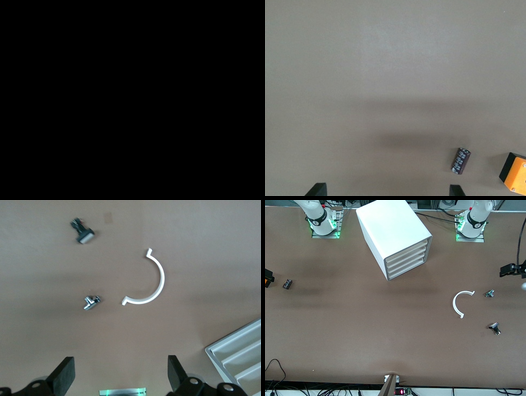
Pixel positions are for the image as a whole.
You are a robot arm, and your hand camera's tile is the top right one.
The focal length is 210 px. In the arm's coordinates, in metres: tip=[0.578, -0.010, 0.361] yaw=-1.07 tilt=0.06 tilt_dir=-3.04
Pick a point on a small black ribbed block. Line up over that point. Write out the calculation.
Small black ribbed block: pixel (460, 160)
Spot straight below the gripper: (401, 112)
Gap right in the image ~ 0.146 m
Gap up in the image ~ -0.117 m
Image right, in the arm's axes = (cos(yaw), sin(yaw)) = (cos(-1.07), sin(-1.07)) = (0.480, -0.877)
Image up, in the arm's axes = (-sin(yaw), cos(yaw)) = (0.877, 0.480)
Move = gap right * image right + gap up * image up = 0.146 * (0.480, -0.877) + (-0.117) * (0.877, 0.480) = (-0.033, -0.184) m
New position = tip + move = (0.578, -0.010) + (-0.033, -0.184) = (0.545, -0.194) m
Distance to move = sqrt((-0.033)**2 + (-0.184)**2) = 0.187 m
Already lined up (within 0.02 m)? 0.187 >= 0.02, so no
